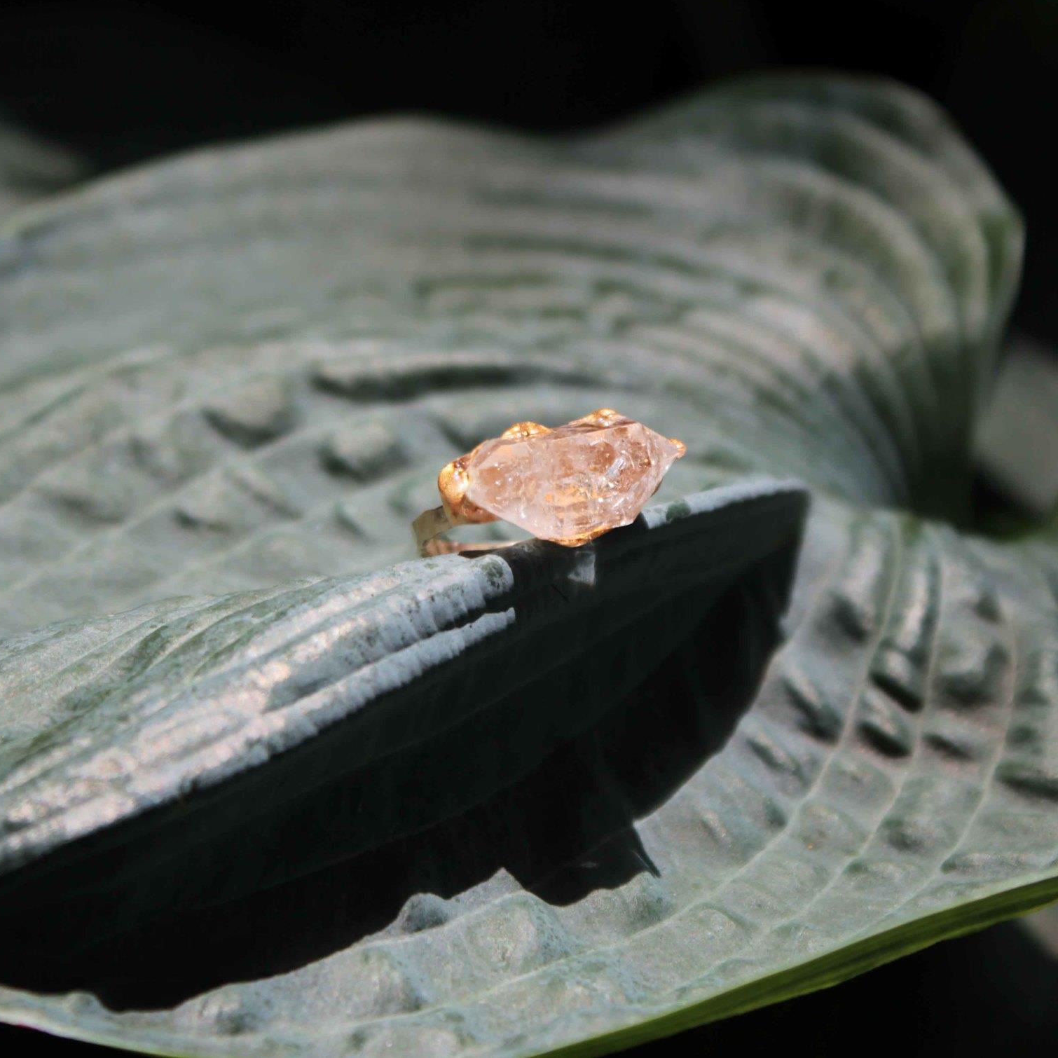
The z-distance from the camera to point x=649, y=751 is 8.5 in.
Out of point x=284, y=438 and the ring at x=550, y=482, closest to the camera is the ring at x=550, y=482.
The ring at x=550, y=482 lies at a distance from point x=649, y=751 of about 1.3 in.
